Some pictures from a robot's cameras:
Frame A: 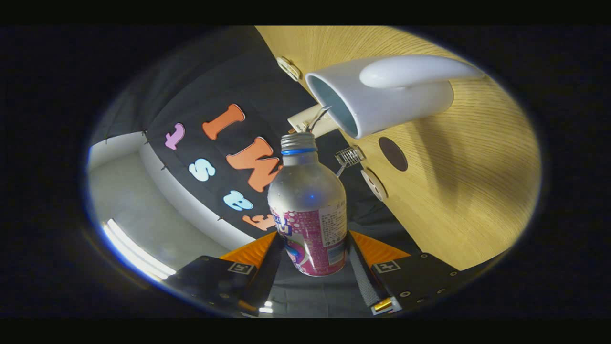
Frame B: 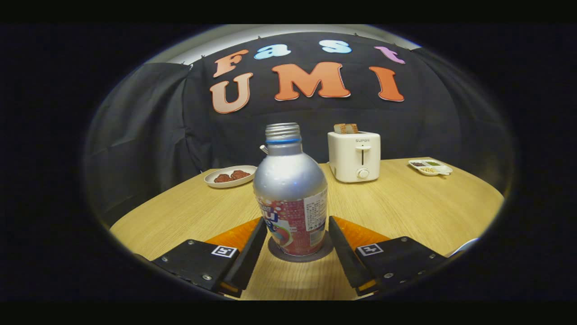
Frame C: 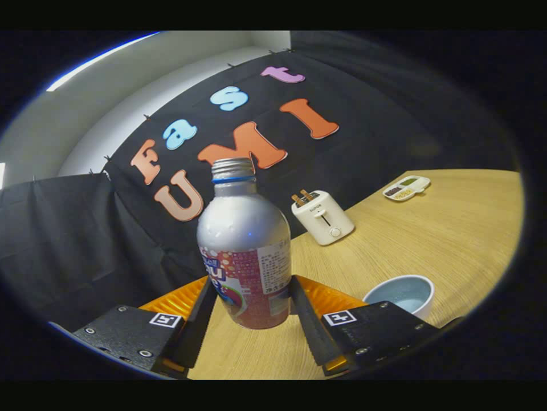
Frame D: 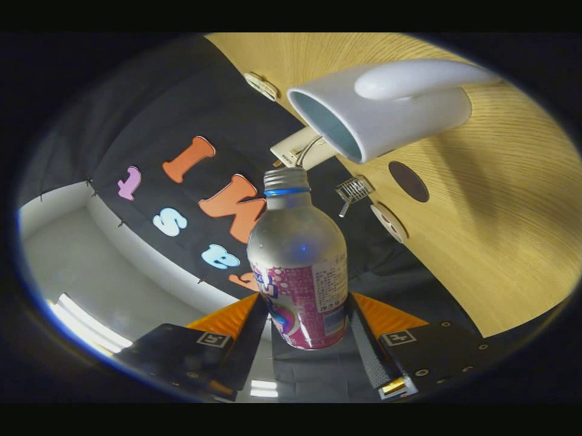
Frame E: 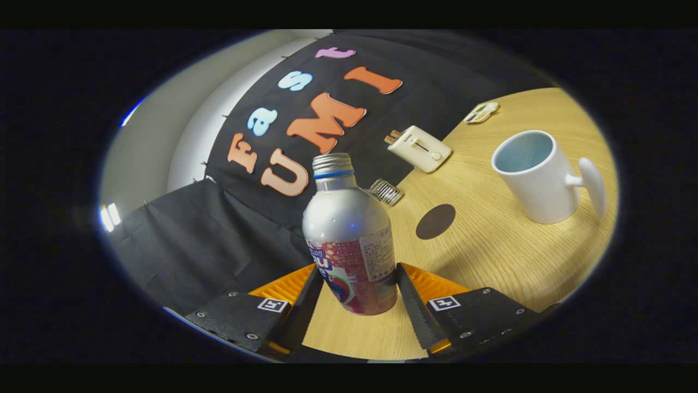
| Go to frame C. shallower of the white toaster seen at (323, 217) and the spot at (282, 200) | the white toaster seen at (323, 217) |
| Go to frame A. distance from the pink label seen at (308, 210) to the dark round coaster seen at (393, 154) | 306 mm |
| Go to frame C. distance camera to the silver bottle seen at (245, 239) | 102 mm |
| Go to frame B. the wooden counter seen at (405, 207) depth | 233 mm |
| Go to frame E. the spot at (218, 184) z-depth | 1203 mm |
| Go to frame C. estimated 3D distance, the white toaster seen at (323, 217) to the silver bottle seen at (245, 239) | 447 mm |
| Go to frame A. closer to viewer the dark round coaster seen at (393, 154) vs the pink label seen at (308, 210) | the pink label |
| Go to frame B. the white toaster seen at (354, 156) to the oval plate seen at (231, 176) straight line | 443 mm |
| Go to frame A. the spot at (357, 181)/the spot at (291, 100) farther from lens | the spot at (357, 181) |
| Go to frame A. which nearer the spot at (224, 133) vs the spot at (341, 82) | the spot at (341, 82) |
